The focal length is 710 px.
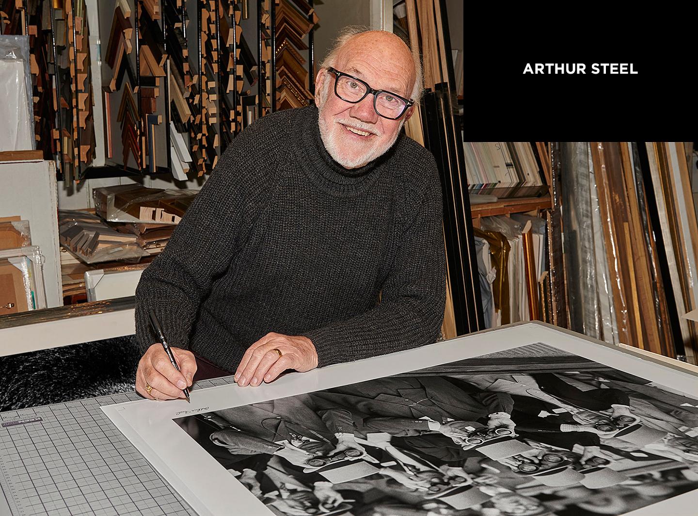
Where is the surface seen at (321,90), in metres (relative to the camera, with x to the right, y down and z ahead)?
(-0.06, -0.37, 1.55)

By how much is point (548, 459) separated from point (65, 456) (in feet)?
1.91

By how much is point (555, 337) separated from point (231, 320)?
2.44ft

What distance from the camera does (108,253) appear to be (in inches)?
91.3

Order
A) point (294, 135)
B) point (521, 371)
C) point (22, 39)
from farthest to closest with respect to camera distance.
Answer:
point (22, 39)
point (294, 135)
point (521, 371)

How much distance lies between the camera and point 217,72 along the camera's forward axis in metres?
2.46

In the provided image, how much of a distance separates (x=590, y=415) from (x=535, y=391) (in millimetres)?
103

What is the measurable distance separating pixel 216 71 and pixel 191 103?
142mm

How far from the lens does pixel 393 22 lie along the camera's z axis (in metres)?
2.58

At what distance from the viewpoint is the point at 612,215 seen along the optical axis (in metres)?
2.88

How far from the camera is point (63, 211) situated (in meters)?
2.62

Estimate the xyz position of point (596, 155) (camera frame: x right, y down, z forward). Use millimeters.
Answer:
(1020, -420, 2910)

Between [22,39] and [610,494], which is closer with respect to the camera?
[610,494]

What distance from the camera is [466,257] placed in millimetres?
2650

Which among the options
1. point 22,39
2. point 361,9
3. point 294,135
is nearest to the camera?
point 294,135

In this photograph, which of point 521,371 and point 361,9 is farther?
point 361,9

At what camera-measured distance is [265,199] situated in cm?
155

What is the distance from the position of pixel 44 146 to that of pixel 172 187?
0.64 meters

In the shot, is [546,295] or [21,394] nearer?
[21,394]

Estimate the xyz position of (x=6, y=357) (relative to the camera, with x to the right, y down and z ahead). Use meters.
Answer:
(-0.62, 0.18, 1.27)

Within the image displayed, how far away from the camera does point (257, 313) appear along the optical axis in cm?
163

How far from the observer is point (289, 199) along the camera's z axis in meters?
1.56

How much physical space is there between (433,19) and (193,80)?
34.7 inches
